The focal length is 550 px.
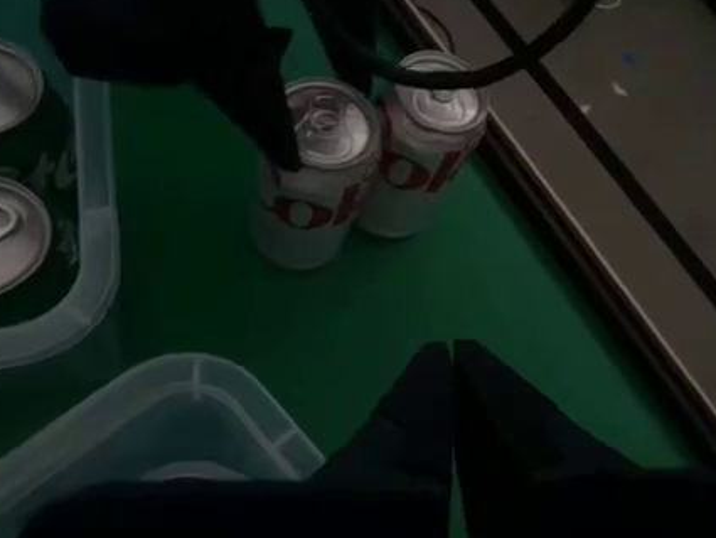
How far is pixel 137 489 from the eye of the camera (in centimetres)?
3.6

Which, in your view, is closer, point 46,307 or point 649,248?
point 46,307

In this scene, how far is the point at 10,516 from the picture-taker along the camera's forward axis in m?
0.177

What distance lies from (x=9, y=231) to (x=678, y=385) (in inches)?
16.26

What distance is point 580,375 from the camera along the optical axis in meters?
0.381

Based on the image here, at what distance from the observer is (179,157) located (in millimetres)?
385

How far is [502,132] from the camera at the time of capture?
439 millimetres

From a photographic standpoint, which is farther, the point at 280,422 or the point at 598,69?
the point at 598,69

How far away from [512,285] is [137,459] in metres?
0.280

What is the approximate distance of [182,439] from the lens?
0.213 m

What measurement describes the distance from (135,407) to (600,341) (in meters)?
0.327

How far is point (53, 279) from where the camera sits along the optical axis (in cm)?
22.4

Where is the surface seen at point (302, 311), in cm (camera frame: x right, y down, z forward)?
(-3.5, 2.7, 35.9)

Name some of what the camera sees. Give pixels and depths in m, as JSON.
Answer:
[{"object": "table", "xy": [236, 316], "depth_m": 0.350}]

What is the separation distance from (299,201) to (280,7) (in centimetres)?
25.0

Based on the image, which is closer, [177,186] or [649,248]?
[177,186]

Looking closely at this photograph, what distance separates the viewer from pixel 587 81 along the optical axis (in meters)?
1.718

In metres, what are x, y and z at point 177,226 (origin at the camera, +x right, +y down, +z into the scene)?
(-0.117, -0.028, 0.365)
